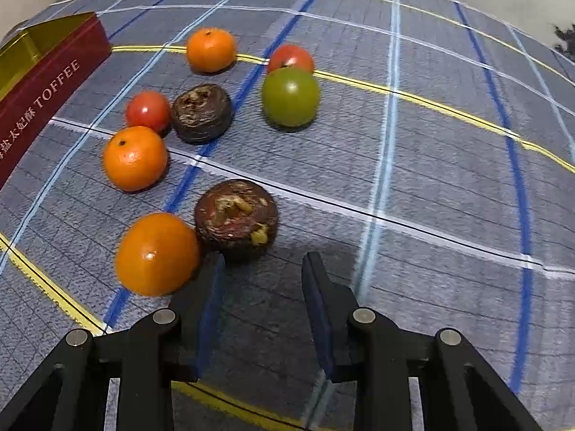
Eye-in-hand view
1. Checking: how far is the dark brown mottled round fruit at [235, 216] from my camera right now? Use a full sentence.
Measured from the camera, the dark brown mottled round fruit at [235, 216] is 0.125 meters away.
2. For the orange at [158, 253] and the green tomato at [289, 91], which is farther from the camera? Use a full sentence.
Between the orange at [158, 253] and the green tomato at [289, 91], the more distant from the lens is the green tomato.
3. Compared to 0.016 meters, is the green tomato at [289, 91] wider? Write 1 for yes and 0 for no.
1
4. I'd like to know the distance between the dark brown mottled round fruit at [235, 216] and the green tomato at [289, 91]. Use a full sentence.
The Euclidean distance from the dark brown mottled round fruit at [235, 216] to the green tomato at [289, 91] measures 0.077 meters.
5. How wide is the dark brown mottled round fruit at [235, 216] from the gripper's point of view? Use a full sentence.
The dark brown mottled round fruit at [235, 216] is approximately 0.036 meters in width.
